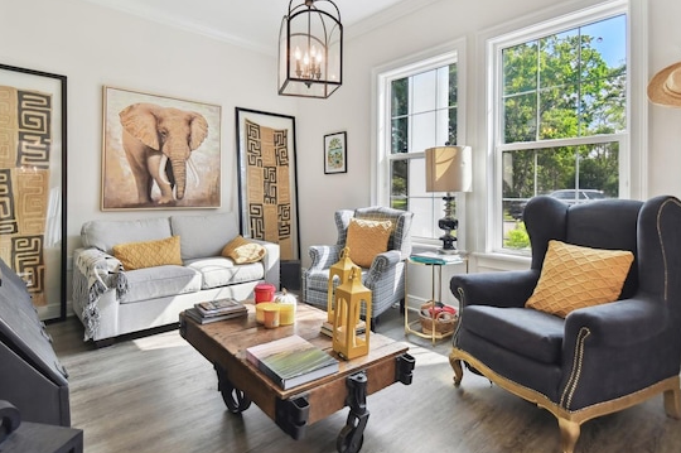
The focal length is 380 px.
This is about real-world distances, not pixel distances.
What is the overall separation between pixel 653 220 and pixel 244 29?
13.4ft

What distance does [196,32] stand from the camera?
13.3 ft

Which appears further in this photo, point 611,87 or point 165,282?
point 165,282

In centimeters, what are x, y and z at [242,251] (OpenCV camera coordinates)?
(-94, 24, 368)

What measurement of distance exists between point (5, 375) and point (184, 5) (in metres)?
3.72

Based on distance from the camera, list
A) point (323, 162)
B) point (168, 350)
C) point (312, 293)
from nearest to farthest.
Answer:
point (168, 350), point (312, 293), point (323, 162)

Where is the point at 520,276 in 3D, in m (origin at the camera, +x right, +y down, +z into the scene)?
(1.08, 0.30, 2.31)

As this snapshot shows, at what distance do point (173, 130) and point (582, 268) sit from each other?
12.3 feet

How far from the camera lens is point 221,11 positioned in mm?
3762

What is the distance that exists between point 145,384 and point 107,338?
0.77 metres

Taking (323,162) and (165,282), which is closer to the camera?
(165,282)

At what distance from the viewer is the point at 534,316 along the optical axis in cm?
200

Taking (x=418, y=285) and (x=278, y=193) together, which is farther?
(x=278, y=193)

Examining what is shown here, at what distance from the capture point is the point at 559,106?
279 cm

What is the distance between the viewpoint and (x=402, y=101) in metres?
3.88

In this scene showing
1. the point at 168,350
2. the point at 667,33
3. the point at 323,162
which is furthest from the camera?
the point at 323,162

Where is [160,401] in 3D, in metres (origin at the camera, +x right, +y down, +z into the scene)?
(-0.97, 0.94, 2.10)

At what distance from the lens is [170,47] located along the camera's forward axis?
12.8 feet

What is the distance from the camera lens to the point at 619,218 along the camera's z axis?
2.10 meters

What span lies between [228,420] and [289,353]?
2.19 feet

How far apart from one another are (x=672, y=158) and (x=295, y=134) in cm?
379

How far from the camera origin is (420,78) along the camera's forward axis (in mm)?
3709

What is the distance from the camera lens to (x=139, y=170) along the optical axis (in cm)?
375
